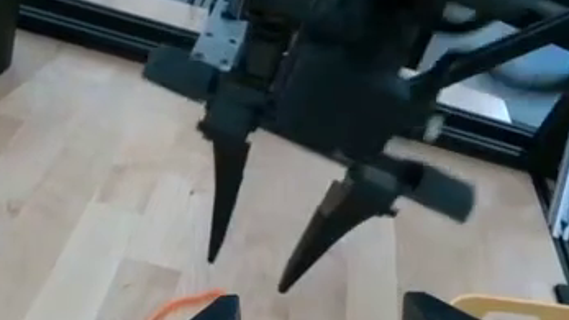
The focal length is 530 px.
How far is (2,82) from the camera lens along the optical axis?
543mm

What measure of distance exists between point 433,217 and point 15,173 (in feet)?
1.332

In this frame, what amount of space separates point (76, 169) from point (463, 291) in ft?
1.221

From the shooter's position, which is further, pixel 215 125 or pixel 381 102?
pixel 215 125

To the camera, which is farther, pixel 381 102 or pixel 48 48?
pixel 48 48

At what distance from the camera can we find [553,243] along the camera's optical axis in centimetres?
57.7

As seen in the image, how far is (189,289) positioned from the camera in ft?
1.347

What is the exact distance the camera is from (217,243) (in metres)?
0.292

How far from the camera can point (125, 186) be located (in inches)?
18.85

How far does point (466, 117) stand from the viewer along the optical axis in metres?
0.695

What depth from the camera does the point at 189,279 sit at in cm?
41.8

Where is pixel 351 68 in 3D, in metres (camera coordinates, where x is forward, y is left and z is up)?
(0.216, -0.026, 0.036)

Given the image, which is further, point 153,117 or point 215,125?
point 153,117

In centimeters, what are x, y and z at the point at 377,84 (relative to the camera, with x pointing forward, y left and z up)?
(21.7, -3.7, 2.9)

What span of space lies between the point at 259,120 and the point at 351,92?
67mm

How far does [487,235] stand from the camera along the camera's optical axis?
55.8cm

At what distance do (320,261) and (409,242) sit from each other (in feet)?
0.340
